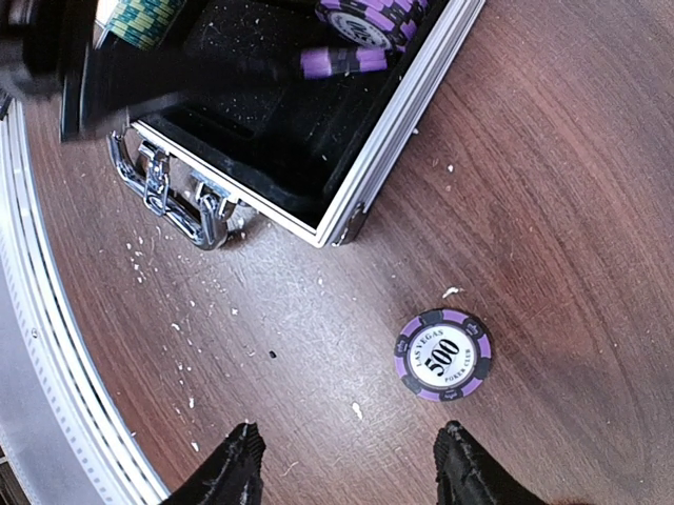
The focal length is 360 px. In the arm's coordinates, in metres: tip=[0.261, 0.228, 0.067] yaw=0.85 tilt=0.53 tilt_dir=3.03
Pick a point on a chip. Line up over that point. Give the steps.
Chip: at (442, 355)
Where the gripper would land: (390, 378)
Error right in the image ≈ 0.022 m
Error up in the image ≈ 0.013 m
Image right, in the arm's axes = (cos(yaw), sin(yaw)) = (cos(0.85), sin(0.85)) = (0.660, 0.751)
Image up, in the arm's axes = (-sin(yaw), cos(yaw)) = (-0.751, 0.660)
Move = error right × image right + error up × image up = 0.022 × (0.660, 0.751) + 0.013 × (-0.751, 0.660) = (0.005, 0.025) m
Target = tip + move = (0.261, 0.228) + (0.005, 0.025) = (0.266, 0.253) m
Distance to move = √(0.005² + 0.025²) = 0.025 m
Lined up before the move (within 0.02 m)? 0.025 ≥ 0.02, so no
